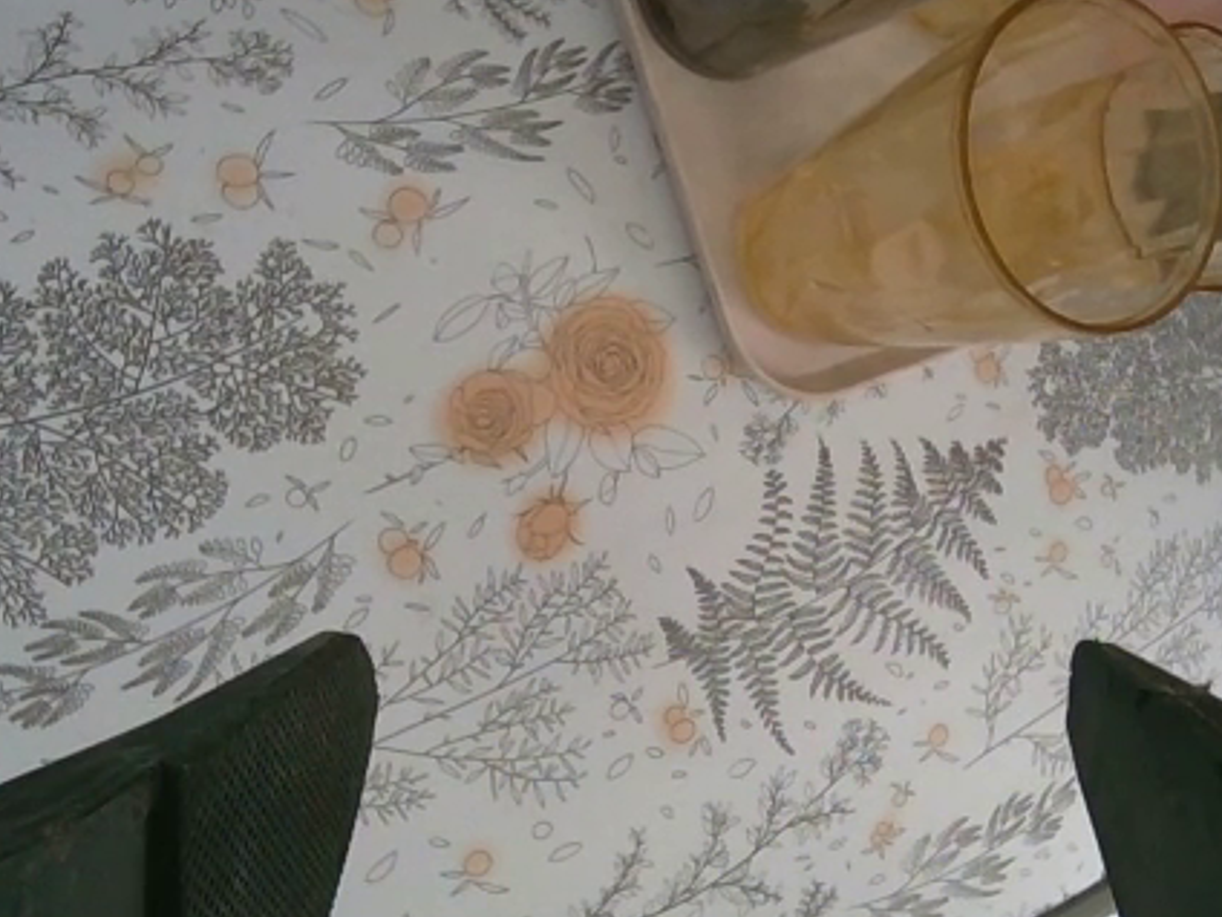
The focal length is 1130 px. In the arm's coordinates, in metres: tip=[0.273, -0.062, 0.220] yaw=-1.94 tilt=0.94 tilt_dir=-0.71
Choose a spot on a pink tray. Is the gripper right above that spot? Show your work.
Pink tray: at (776, 359)
Spot straight below the gripper: (428, 577)
Error right in the image: about 0.117 m
Error up in the image: about 0.073 m
Image right, in the arm's axes = (cos(yaw), sin(yaw)) = (cos(-1.94), sin(-1.94)) = (-0.361, -0.933)
Image up, in the arm's axes = (-sin(yaw), cos(yaw)) = (0.933, -0.361)
Move = error right * image right + error up * image up = 0.117 * (-0.361, -0.933) + 0.073 * (0.933, -0.361) = (0.026, -0.136) m
New position = tip + move = (0.273, -0.062) + (0.026, -0.136) = (0.299, -0.198) m
Length of the move = sqrt(0.026^2 + (-0.136)^2) = 0.138 m
Lined up (within 0.02 m)? 0.138 >= 0.02, so no
